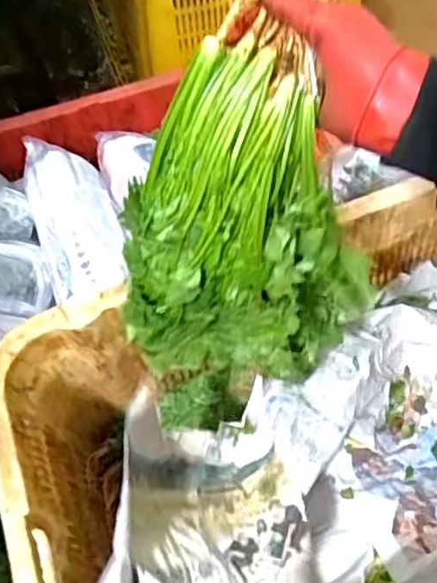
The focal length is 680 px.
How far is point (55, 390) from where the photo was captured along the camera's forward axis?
77.3 centimetres

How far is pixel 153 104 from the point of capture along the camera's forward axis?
1.136 meters

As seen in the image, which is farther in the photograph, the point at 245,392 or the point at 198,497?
the point at 245,392

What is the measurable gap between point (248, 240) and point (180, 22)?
783 mm

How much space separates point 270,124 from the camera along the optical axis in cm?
40.9

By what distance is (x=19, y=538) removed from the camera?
0.607 m

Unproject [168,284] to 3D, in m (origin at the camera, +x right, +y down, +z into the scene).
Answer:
(-0.034, -0.006, 0.475)

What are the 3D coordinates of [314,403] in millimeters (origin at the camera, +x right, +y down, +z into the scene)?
(102, 116, 717)

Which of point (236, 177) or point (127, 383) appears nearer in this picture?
point (236, 177)

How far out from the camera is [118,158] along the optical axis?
1030 millimetres

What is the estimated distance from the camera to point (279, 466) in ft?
2.258

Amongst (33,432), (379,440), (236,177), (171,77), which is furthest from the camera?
(171,77)

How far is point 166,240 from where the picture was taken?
0.451 meters

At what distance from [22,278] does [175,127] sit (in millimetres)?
556

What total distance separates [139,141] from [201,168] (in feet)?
2.092

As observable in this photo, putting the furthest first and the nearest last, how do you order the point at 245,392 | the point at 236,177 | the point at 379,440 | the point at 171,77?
1. the point at 171,77
2. the point at 245,392
3. the point at 379,440
4. the point at 236,177

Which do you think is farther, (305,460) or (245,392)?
(245,392)

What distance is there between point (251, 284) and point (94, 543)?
16.77 inches

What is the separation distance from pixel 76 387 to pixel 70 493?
0.371ft

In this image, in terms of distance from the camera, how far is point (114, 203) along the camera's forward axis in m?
1.014

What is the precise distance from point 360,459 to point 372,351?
0.123 metres

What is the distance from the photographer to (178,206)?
44.1cm

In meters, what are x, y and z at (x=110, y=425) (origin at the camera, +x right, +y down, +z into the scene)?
(-0.135, 0.166, 0.890)
